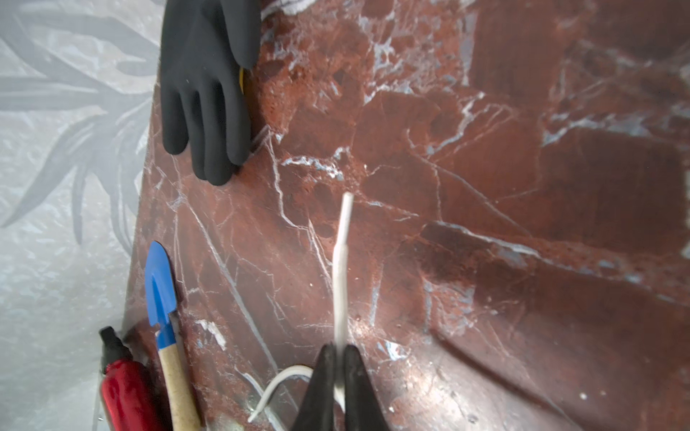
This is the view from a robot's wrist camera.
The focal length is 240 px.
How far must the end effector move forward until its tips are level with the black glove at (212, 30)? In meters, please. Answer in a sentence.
Along where the gripper points, the separation between its tips and the black glove at (212, 30) is 0.153 m.
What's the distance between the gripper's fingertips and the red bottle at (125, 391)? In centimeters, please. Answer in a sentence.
The red bottle at (125, 391) lies roughly 35.8 cm from the fingertips.
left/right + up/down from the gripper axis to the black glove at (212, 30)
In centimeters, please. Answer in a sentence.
The sideways and vertical offset from the gripper's axis to the black glove at (212, 30) is 8.7 cm left and 12.1 cm up.
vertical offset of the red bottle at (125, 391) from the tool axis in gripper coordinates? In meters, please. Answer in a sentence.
The gripper's vertical error to the red bottle at (125, 391), expressed in its own frame, is 0.223 m down.
